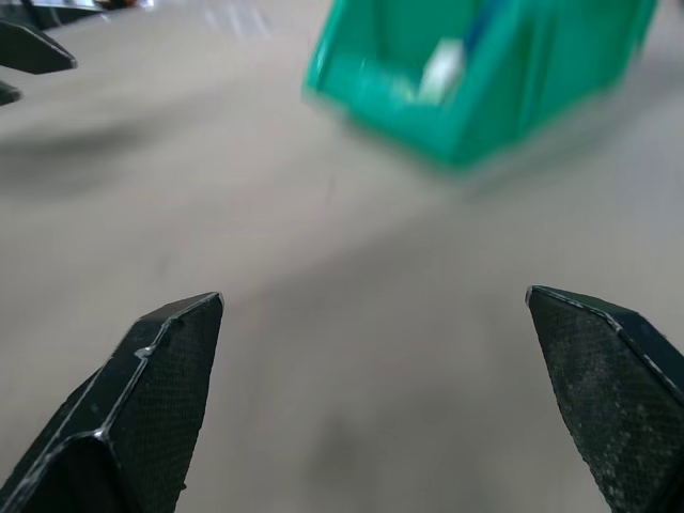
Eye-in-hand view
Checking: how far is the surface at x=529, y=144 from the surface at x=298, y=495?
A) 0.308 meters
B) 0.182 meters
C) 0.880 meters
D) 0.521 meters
B)
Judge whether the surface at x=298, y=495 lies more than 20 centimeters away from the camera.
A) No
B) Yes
A)
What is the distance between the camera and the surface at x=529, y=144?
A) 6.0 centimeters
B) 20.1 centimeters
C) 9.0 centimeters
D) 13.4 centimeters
B)
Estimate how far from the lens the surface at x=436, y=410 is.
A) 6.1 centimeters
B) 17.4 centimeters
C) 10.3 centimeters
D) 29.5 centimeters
C)
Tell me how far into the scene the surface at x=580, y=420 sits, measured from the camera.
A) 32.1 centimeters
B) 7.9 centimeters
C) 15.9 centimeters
B)
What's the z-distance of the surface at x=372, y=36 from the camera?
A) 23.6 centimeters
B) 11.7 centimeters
A)
